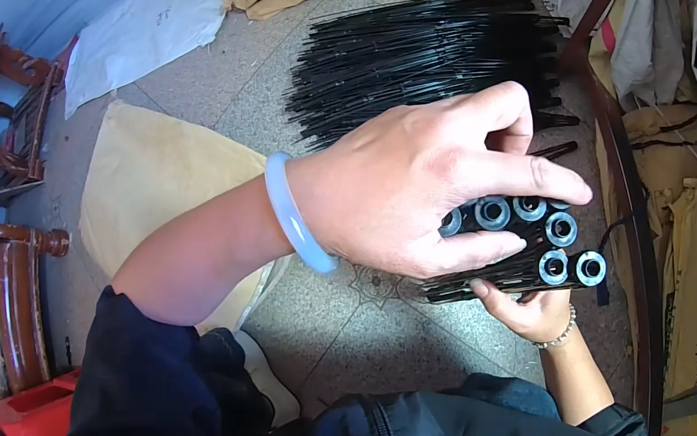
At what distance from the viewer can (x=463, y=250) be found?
0.526ft

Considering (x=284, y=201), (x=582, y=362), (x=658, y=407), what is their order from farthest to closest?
(x=658, y=407)
(x=582, y=362)
(x=284, y=201)

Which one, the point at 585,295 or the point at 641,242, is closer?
the point at 641,242

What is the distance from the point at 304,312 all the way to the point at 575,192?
26.10 inches

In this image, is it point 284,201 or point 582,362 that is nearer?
point 284,201

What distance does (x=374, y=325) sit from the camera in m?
0.698

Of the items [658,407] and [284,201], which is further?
[658,407]

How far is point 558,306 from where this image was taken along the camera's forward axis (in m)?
0.241

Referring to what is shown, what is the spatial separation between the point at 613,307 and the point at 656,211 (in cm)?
24.1

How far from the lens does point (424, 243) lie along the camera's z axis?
0.154m

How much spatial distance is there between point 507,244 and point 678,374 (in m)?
0.787

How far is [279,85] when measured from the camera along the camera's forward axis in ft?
2.796

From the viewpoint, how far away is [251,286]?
0.698 m

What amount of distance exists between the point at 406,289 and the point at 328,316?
173 millimetres

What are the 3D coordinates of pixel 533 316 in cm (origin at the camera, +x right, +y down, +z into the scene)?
(14.2, 7.7, 23.9)

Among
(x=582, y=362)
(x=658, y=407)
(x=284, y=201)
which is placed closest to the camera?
(x=284, y=201)

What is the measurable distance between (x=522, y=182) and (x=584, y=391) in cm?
27.4

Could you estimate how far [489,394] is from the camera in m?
0.290

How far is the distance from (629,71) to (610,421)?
0.574 m

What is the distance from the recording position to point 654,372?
43.4 cm

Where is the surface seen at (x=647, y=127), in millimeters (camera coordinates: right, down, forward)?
(622, -207, 527)

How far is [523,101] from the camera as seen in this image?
0.484ft

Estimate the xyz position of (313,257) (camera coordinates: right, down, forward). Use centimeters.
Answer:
(-1.7, 1.9, 16.8)
